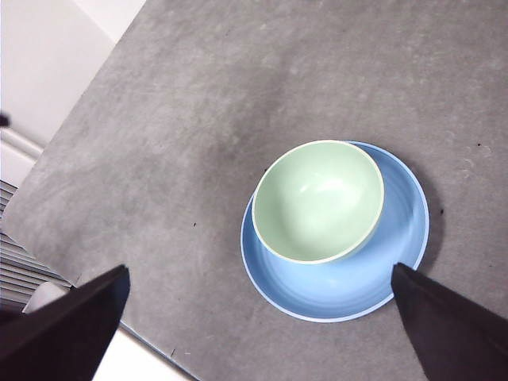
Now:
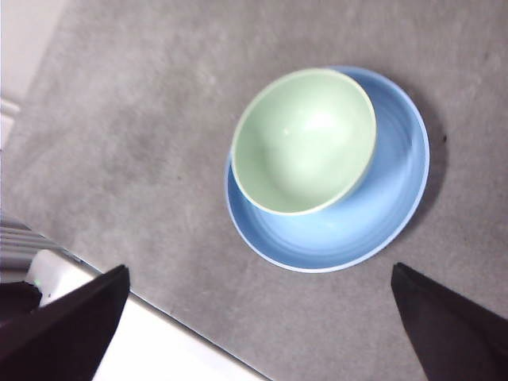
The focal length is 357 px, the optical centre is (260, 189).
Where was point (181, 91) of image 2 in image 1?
[205, 147]
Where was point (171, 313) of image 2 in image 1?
[171, 355]
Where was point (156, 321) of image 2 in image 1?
[155, 363]
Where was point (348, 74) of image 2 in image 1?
[360, 147]
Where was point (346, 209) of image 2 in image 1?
[351, 266]
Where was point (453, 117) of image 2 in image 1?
[450, 193]
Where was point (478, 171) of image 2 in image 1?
[471, 242]
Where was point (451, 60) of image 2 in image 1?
[448, 146]
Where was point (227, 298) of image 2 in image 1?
[230, 344]
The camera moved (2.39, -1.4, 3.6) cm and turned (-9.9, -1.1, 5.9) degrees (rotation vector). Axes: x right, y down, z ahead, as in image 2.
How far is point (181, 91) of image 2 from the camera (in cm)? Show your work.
In image 1: (205, 147)
Lens distortion: small
With the camera's turn undone = (205, 147) rotated by (9.9, 1.1, -5.9) degrees = (203, 89)
Shift in x = 203 - 181 = 22 px
Pixels from centre = 203 - 260 = -57 px
Depth = (focal length · move right - pixels from centre · move ahead) / shift = (357 · 2.39 - (-57) · 3.6) / 22 = (853.23 - (-205.2)) / 22 = 1058.43 / 22 = 48.1 cm
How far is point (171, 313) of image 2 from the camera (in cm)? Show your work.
In image 1: (171, 355)
Lens distortion: small
With the camera's turn undone = (171, 355) rotated by (9.9, 1.1, -5.9) degrees = (197, 292)
Shift in x = 197 - 171 = 26 px
Pixels from centre = 197 - 260 = -63 px
Depth = (focal length · move right - pixels from centre · move ahead) / shift = (357 · 2.39 - (-63) · 3.6) / 26 = (853.23 - (-226.8)) / 26 = 1080.03 / 26 = 41.5 cm
